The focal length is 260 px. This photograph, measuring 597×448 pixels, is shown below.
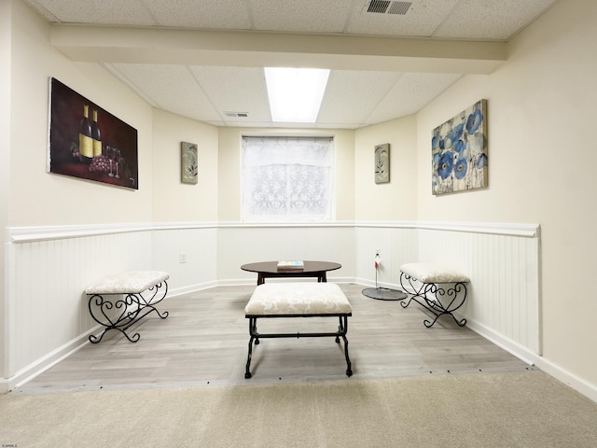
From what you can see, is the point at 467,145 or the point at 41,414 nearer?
the point at 41,414

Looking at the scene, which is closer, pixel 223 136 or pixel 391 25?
pixel 391 25

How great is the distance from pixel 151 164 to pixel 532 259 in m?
3.99

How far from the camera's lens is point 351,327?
2498 mm

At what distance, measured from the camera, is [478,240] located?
238cm

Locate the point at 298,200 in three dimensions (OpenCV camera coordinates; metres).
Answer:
(-0.01, -0.38, 4.16)

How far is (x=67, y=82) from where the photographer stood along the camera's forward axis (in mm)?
2000

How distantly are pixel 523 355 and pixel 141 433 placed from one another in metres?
2.52

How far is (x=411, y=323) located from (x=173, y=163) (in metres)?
3.49

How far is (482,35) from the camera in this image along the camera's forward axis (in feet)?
6.59

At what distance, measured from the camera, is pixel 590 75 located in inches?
59.2

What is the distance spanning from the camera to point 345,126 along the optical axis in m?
3.94

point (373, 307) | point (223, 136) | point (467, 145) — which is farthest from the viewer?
point (223, 136)

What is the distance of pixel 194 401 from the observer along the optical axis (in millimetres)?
1483

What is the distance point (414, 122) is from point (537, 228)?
2.23 metres

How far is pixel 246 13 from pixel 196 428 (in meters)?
2.54

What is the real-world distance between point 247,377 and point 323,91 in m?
2.82

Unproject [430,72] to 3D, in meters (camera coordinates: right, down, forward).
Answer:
(1.17, -1.35, 2.29)

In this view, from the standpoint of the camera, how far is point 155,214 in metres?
3.34

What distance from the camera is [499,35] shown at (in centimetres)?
200

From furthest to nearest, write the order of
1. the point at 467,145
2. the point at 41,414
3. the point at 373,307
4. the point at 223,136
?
the point at 223,136, the point at 373,307, the point at 467,145, the point at 41,414

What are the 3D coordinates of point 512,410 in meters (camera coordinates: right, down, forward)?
(1.17, 1.02, 1.41)

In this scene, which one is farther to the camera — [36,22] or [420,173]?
[420,173]
